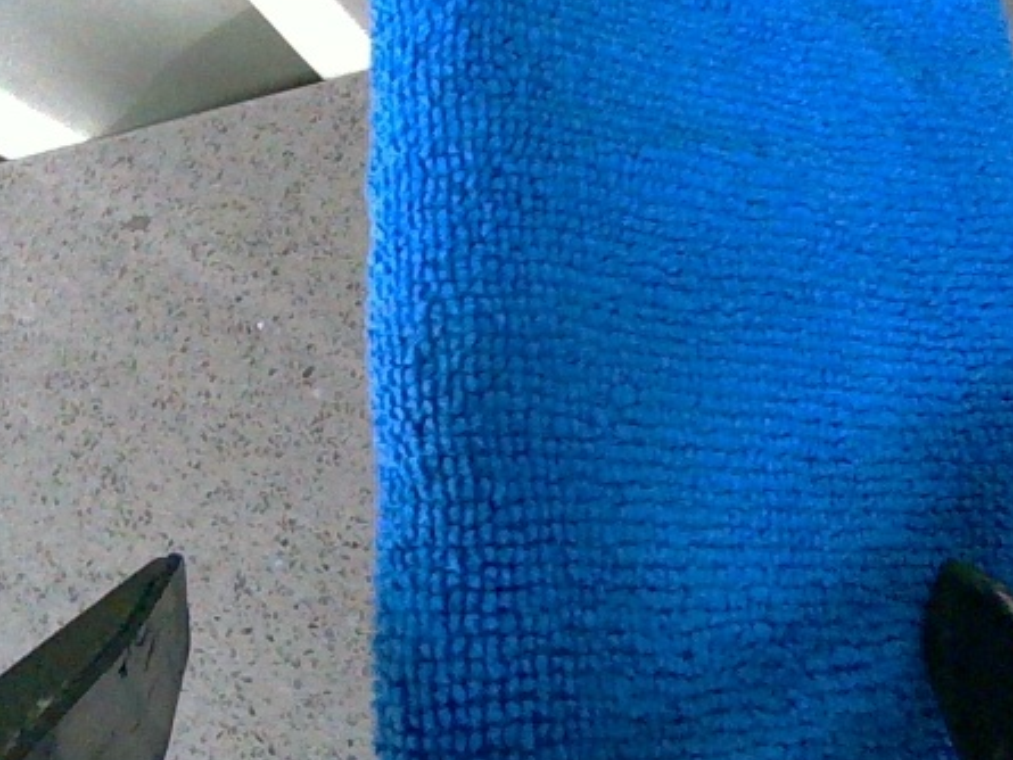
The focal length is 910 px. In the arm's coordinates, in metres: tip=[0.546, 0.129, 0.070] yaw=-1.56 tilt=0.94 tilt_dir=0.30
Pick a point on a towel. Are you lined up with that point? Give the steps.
Towel: pixel (715, 369)
Where the gripper would land if lowered straight down: (543, 595)
Error right in the image ≈ 0.020 m
Error up in the image ≈ 0.023 m
Image right, in the arm's axes = (cos(yaw), sin(yaw)) = (cos(-1.56), sin(-1.56)) = (0.011, -1.000)
Image up, in the arm's axes = (-sin(yaw), cos(yaw)) = (1.000, 0.011)
Move = error right × image right + error up × image up = 0.020 × (0.011, -1.000) + 0.023 × (1.000, 0.011) = (0.023, -0.020) m
Target = tip + move = (0.546, 0.129) + (0.023, -0.020) = (0.569, 0.109) m
Distance to move = √(0.023² + (-0.020)²) = 0.030 m
Lined up (within 0.02 m)? 0.030 ≥ 0.02, so no
